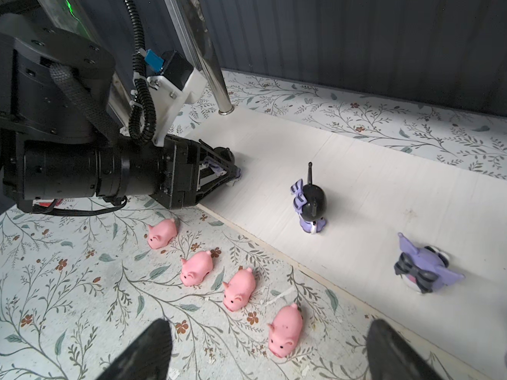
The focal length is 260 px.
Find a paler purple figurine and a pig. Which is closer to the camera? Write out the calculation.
Paler purple figurine: pixel (310, 200), depth ≈ 25.1 cm
Pig: pixel (241, 286), depth ≈ 30.8 cm
Compare the depths: 25.1 < 30.8
Closer to the camera: paler purple figurine
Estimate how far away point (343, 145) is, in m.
0.37
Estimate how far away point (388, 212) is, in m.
0.29
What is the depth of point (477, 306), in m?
0.21
